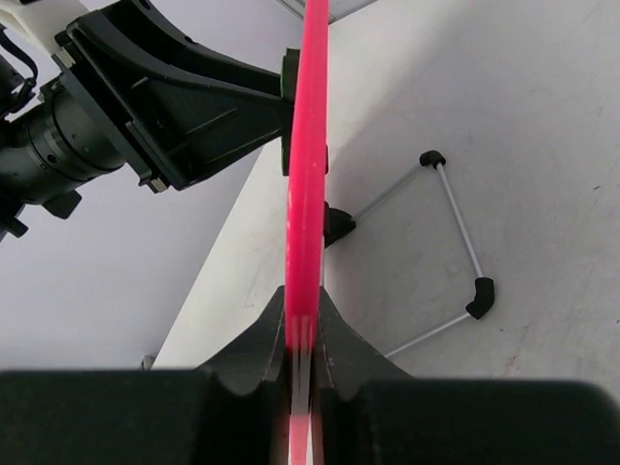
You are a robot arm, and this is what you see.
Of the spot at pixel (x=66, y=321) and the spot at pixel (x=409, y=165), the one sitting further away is the spot at pixel (x=66, y=321).
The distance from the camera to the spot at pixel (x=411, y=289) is 0.312 m.
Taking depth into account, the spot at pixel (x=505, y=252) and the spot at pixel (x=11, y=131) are 0.317 m apart.
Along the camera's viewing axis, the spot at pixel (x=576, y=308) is 0.213 m out.
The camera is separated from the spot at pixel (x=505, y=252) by 0.260 m.
